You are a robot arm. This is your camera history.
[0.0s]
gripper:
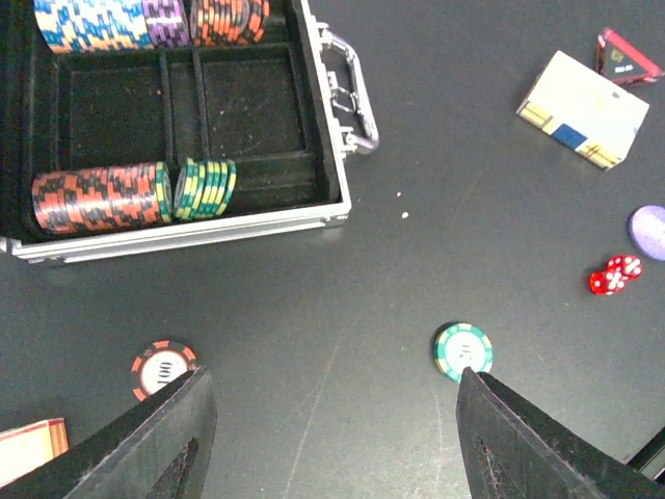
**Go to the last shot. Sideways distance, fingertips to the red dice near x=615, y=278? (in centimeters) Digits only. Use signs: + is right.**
21

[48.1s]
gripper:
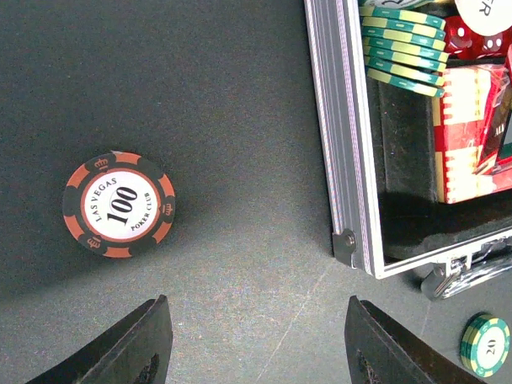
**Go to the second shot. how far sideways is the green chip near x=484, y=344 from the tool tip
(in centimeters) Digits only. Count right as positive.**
15

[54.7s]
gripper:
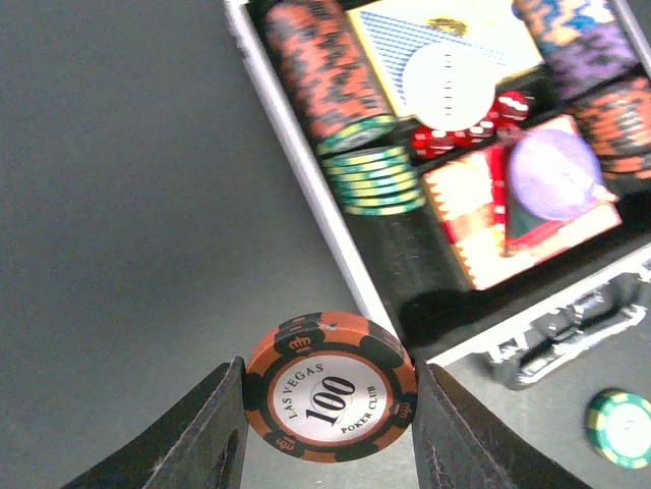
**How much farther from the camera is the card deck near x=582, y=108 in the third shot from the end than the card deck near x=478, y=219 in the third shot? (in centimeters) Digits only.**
13

